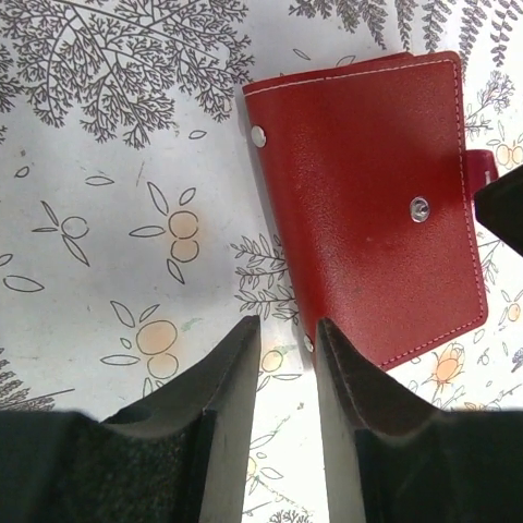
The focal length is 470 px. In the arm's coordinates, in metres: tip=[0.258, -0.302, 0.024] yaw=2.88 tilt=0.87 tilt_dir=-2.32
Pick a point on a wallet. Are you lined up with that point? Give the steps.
Wallet: pixel (375, 174)
Where the gripper would land, going straight down: (263, 313)
Offset right in the picture ≈ 0.033 m
Offset up in the picture ≈ 0.048 m
Picture right, in the arm's axes = (cos(yaw), sin(yaw)) = (cos(2.88), sin(2.88)) = (-0.966, 0.259)
Picture up, in the arm's axes = (-sin(yaw), cos(yaw)) = (-0.259, -0.966)
Move = offset right × picture right + offset up × picture up = 0.033 × (-0.966, 0.259) + 0.048 × (-0.259, -0.966) = (-0.044, -0.038) m
New position = tip + move = (0.258, -0.302) + (-0.044, -0.038) = (0.214, -0.340) m
Distance to move = √((-0.044)² + (-0.038)²) = 0.058 m
Lined up (within 0.02 m)? 0.058 ≥ 0.02, so no
